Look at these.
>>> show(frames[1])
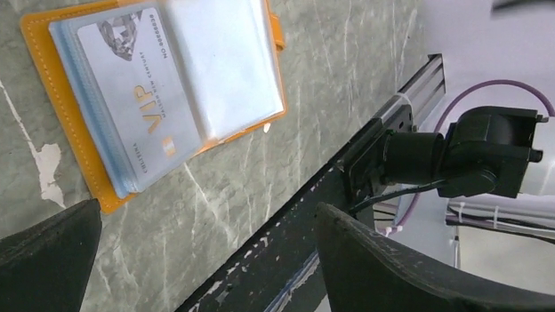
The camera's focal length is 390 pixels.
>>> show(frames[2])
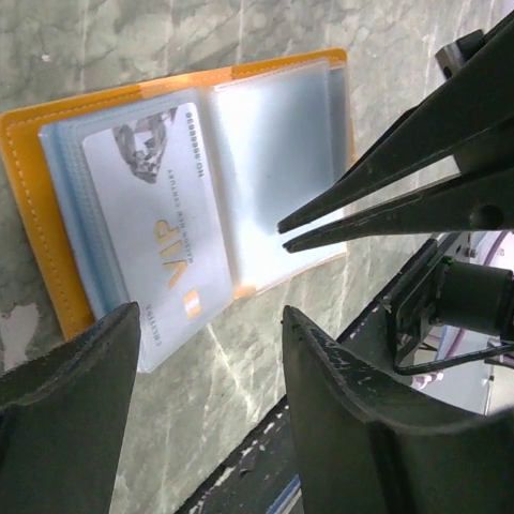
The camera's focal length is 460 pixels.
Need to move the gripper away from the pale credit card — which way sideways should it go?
right

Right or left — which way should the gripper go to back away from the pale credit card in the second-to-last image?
right

